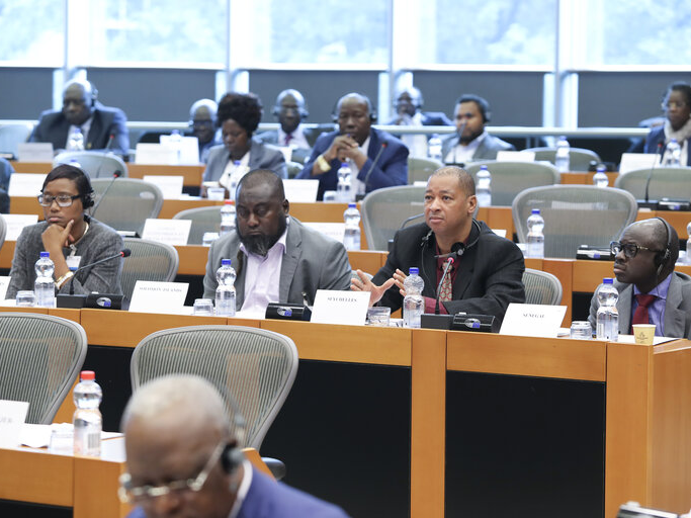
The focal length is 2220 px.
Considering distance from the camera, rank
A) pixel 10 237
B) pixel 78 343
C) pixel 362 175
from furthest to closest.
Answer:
1. pixel 362 175
2. pixel 10 237
3. pixel 78 343

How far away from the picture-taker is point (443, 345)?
6.32 m

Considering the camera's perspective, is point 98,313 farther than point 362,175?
No

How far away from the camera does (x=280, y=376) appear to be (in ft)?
18.2

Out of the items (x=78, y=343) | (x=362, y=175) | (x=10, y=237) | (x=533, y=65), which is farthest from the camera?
(x=533, y=65)

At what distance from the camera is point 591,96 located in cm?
2148

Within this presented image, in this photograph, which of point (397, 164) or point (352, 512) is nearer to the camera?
point (352, 512)

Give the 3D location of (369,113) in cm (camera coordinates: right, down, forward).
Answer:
(14, -83, 1265)

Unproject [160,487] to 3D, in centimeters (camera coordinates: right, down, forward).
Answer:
(-21, 26, 256)

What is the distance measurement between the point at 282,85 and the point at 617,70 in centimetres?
355

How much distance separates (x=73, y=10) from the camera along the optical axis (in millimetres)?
22950

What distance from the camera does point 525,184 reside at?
12.1 m

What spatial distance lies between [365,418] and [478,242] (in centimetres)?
134

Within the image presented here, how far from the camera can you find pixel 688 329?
696 cm

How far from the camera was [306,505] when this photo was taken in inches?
110

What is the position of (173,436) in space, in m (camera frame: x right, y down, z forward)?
(-0.20, 0.20, 2.56)

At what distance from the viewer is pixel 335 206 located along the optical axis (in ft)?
36.4

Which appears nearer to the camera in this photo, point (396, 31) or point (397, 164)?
point (397, 164)

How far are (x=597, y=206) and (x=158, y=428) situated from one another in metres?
7.24

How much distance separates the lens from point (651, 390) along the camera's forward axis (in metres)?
5.70

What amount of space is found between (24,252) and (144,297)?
1299 mm

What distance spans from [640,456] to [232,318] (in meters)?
1.58

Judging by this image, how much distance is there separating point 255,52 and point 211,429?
67.0ft
